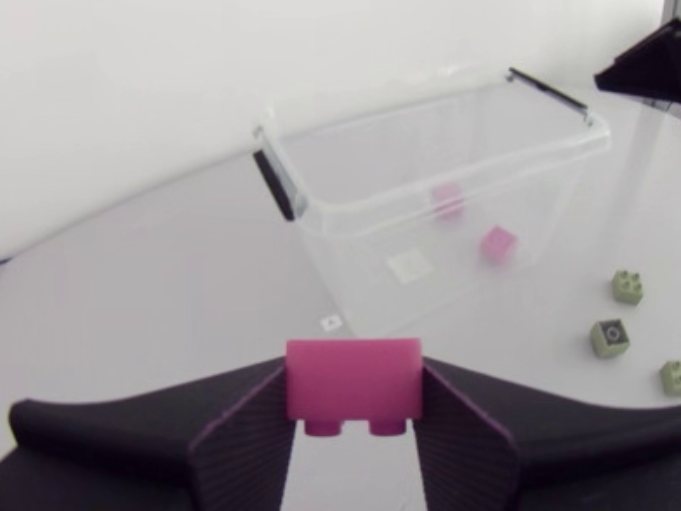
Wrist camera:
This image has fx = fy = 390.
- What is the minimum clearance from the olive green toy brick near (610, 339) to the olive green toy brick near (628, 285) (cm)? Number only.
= 4.5
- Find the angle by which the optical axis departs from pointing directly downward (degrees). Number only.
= 45
